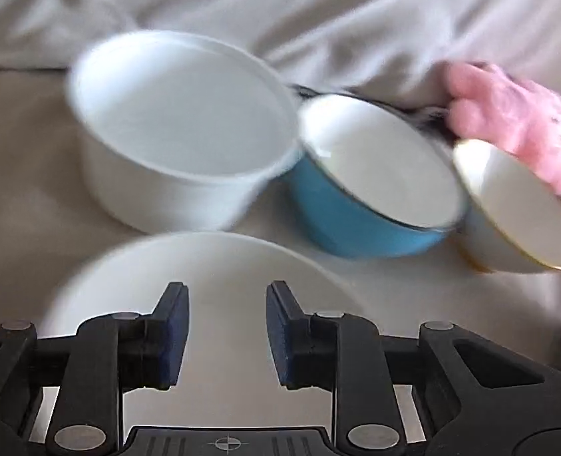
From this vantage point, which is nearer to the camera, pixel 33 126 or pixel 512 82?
pixel 33 126

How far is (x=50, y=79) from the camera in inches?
14.75

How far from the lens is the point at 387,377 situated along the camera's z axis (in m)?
0.08

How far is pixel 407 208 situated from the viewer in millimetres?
385

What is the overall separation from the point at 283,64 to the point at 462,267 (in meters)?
0.27

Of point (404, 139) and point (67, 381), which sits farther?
point (404, 139)

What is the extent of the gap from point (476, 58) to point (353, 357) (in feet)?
1.98

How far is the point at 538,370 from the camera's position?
79mm

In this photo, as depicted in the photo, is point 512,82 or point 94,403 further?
point 512,82

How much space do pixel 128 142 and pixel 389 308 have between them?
0.22 metres

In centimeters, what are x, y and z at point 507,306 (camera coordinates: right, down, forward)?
(20.5, 7.4, 41.5)

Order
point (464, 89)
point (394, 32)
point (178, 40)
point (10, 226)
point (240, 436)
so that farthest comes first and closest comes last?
point (464, 89) > point (394, 32) > point (178, 40) > point (10, 226) > point (240, 436)

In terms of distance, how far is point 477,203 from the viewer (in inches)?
14.60

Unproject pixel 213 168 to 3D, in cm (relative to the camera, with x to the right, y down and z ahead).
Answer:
(-4.9, -4.4, 36.4)

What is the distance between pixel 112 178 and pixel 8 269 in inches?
3.20

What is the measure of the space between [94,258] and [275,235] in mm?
130

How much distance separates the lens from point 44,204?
291mm

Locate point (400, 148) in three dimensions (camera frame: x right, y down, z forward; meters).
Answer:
(0.100, -0.064, 0.400)

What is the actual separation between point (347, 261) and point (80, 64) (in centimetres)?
22.9

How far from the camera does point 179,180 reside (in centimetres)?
25.1

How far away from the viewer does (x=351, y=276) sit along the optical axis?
35.9 cm

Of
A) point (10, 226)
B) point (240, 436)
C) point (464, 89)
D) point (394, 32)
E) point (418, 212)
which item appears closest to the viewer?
point (240, 436)

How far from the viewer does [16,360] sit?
3.03 inches
